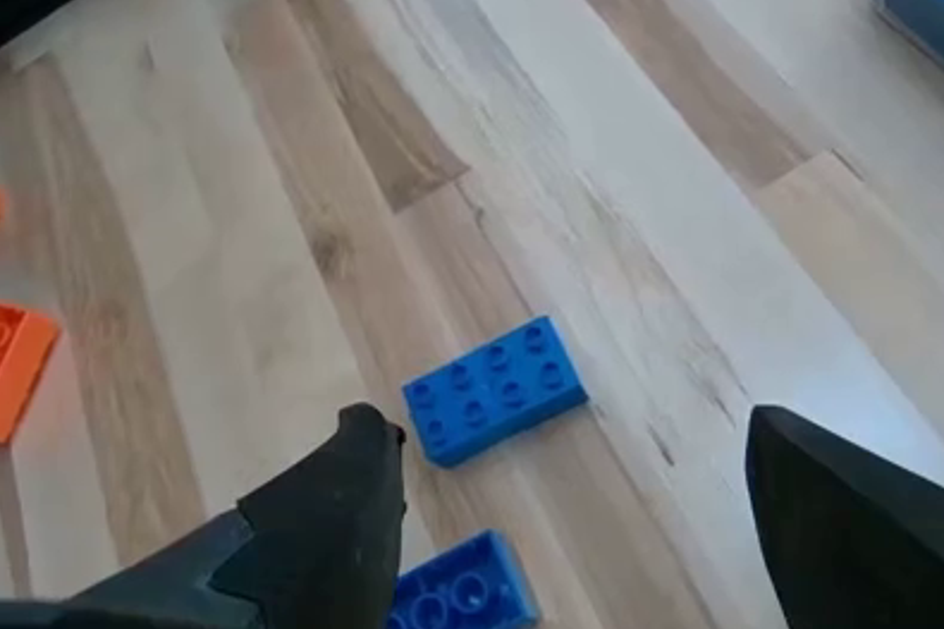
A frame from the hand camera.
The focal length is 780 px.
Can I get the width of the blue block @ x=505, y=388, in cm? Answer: 3.4
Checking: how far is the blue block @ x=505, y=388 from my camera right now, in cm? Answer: 29.2
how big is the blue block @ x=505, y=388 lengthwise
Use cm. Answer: 6.2
